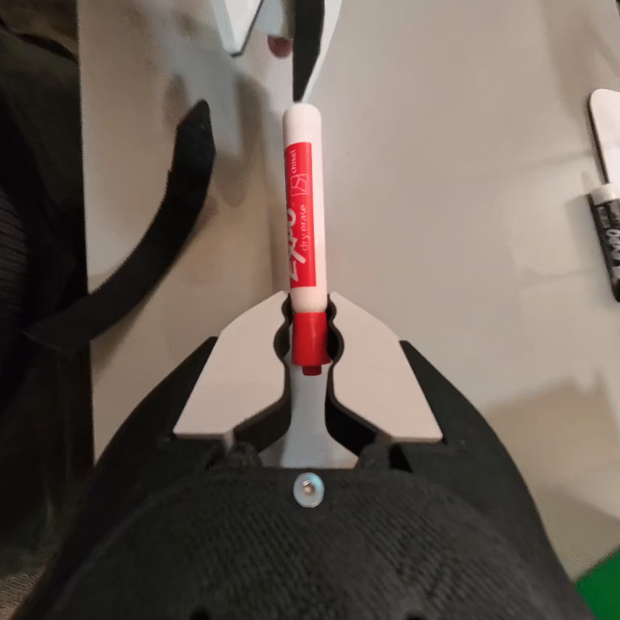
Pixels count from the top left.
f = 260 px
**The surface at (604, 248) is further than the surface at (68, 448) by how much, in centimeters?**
7.0

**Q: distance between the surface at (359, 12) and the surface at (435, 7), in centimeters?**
8.7

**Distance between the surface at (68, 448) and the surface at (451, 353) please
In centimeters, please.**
29.4

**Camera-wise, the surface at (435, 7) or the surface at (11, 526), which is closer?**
surface at (11, 526)

